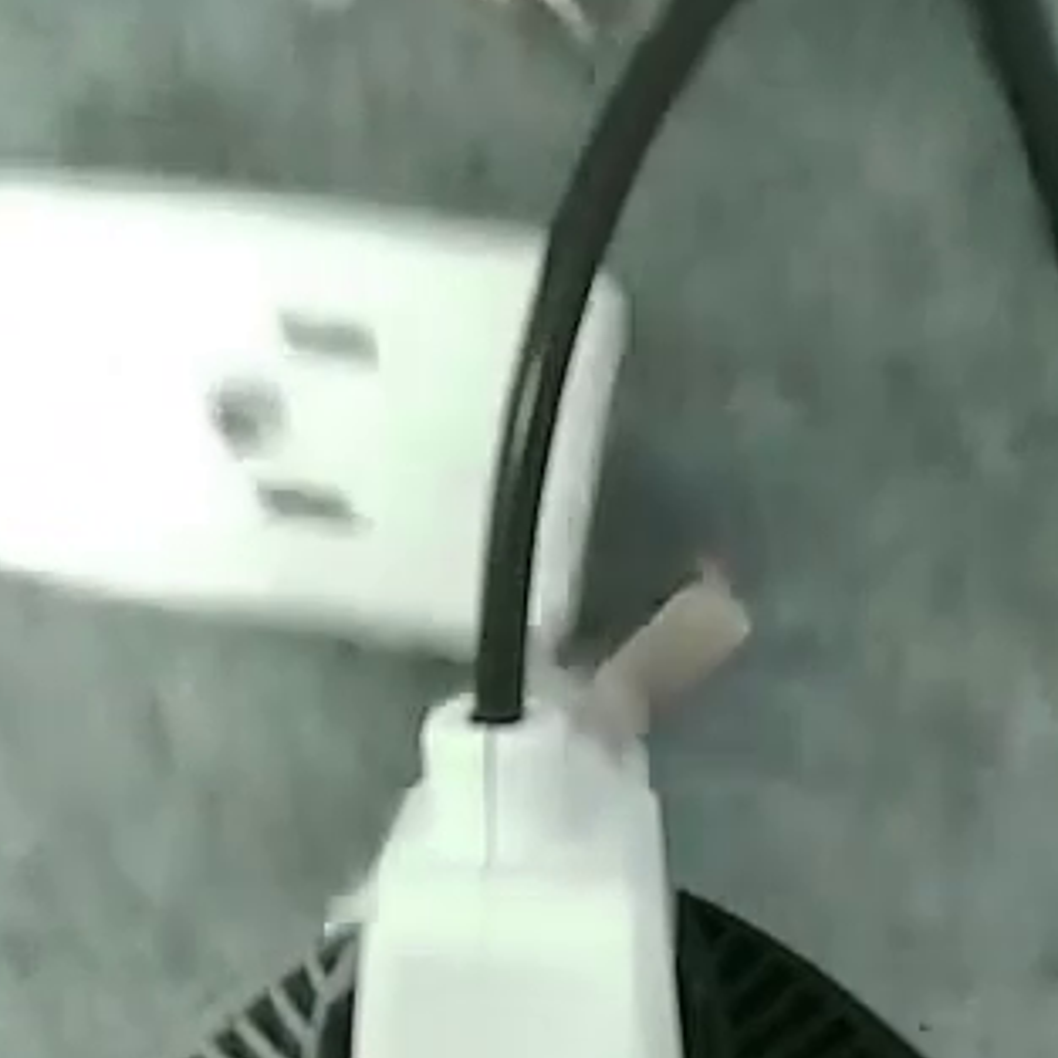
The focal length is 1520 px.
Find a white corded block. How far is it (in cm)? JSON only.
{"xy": [207, 400], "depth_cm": 10.8}
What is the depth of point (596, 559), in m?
0.135
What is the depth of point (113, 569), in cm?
11.2
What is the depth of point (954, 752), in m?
0.142
